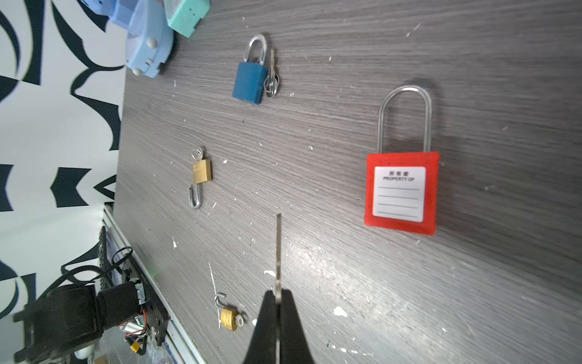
### If a card slides sideways across the lens and the small brass padlock @ (231, 319) is still visible after the rigid red padlock @ (403, 175) is hidden, which side did the card come from, right or left?
A: left
B: right
B

### If a robot that mixes up left and right were told to grab the one on the left in this view, which of the rigid red padlock @ (403, 175) or the small brass padlock @ (231, 319) would it grab?
A: the rigid red padlock
B: the small brass padlock
A

### If the photo were rotated 90 degrees clockwise, which would be further left: the rigid red padlock @ (403, 175) or the small brass padlock @ (231, 319)?
A: the small brass padlock
B: the rigid red padlock
A

